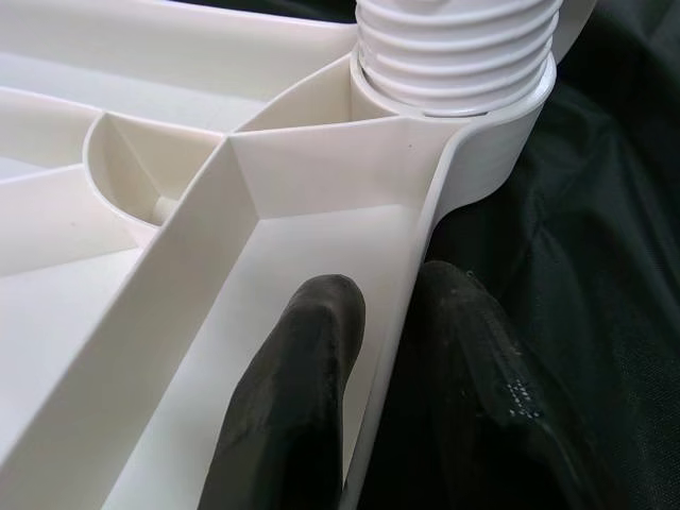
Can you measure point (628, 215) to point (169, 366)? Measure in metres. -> Between point (628, 215) and point (169, 366), the distance is 0.143 m.
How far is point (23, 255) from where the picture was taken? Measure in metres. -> Point (23, 255) sits 0.153 m from the camera.
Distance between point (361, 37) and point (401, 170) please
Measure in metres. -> The real-world distance between point (361, 37) and point (401, 170) is approximately 0.040 m.
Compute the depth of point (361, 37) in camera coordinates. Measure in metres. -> Relative to the camera, point (361, 37) sits at a depth of 0.116 m.
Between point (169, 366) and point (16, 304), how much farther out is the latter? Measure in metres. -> Along the optical axis, point (16, 304) is offset behind point (169, 366) by 0.026 m.
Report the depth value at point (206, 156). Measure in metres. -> In this image, the depth of point (206, 156) is roughly 0.146 m.
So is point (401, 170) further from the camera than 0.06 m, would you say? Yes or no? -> yes
